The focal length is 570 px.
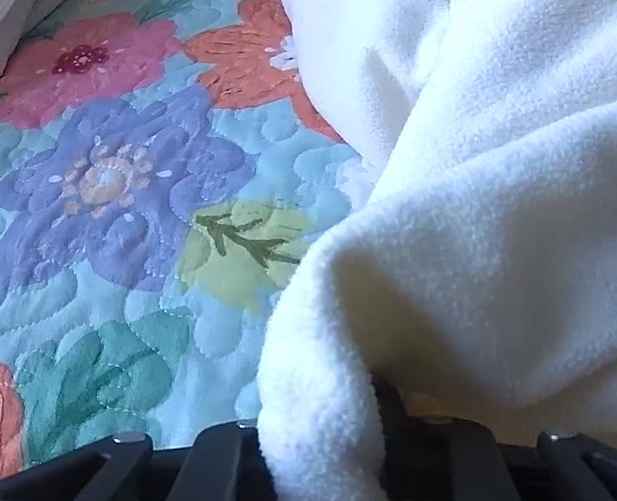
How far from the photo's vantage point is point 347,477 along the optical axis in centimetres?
9.2

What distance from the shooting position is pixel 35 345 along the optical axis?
23.3cm

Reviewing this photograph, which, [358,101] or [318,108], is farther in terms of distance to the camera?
[318,108]

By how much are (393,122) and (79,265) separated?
165 mm

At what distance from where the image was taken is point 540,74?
0.567ft

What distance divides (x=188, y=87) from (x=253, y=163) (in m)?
0.09

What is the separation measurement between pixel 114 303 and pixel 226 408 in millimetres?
76

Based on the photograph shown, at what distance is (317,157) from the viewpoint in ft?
1.00

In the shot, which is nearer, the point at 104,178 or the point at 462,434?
the point at 462,434

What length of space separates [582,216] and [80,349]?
0.20 metres

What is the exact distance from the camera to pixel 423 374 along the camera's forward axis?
121 millimetres

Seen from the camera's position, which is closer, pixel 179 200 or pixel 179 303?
pixel 179 303

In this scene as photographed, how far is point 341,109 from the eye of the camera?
0.940 ft

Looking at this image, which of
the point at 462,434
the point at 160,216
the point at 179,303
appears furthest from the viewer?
the point at 160,216

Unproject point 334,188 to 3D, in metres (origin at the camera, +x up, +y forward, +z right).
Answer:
(0.032, 0.292, 0.013)

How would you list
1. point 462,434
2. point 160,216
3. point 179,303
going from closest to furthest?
point 462,434
point 179,303
point 160,216

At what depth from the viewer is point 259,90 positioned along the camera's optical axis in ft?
1.15

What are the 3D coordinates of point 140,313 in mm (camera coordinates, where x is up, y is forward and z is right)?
(-28, 246, -76)

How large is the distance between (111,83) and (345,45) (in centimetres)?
17.8

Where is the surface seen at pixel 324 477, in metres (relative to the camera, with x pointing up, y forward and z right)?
(-0.038, 0.091, 0.002)

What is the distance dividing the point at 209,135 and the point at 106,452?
0.25 meters

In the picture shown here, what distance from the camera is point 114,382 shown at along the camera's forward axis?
22.3 centimetres

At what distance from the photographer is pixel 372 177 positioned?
11.62 inches
